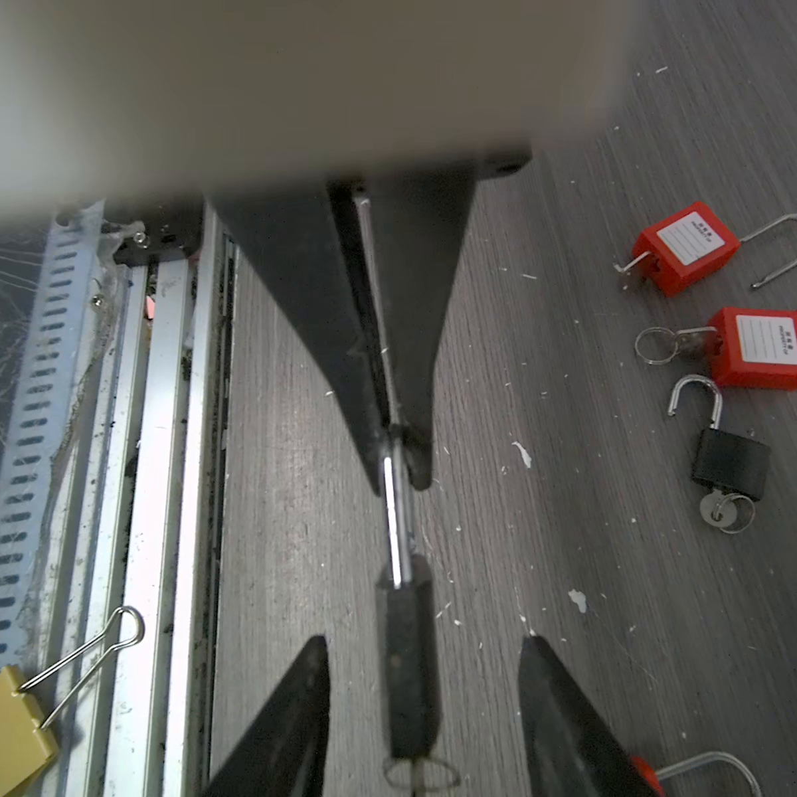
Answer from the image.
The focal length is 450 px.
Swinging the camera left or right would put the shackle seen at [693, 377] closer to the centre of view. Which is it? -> right
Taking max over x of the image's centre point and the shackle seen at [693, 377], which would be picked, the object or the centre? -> the object
